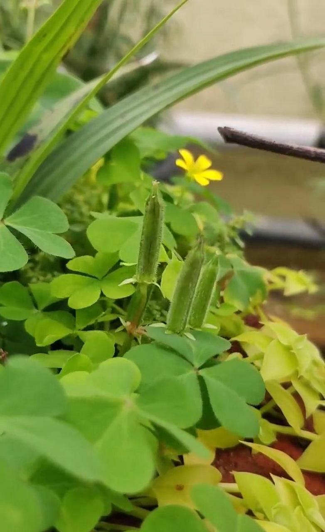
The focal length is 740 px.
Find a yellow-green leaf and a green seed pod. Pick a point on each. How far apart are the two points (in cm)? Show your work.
Yellow-green leaf: pixel (183, 483), depth: about 11.4 cm
Green seed pod: pixel (150, 237), depth: about 11.3 cm
Difference across the image: about 3.8 cm
Depth difference = 11.4 - 11.3 = 0.1 cm
Straight-line distance = sqrt(difference across the image^2 + depth difference^2) = sqrt(3.8^2 + 0.1^2) = 3.8 cm
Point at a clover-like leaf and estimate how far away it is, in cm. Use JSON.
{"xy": [212, 375], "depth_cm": 11.6}
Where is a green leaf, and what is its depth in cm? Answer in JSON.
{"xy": [127, 454], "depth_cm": 9.7}
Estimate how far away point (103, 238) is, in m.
0.142
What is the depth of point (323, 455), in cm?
12.8
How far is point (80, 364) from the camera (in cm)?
11.8
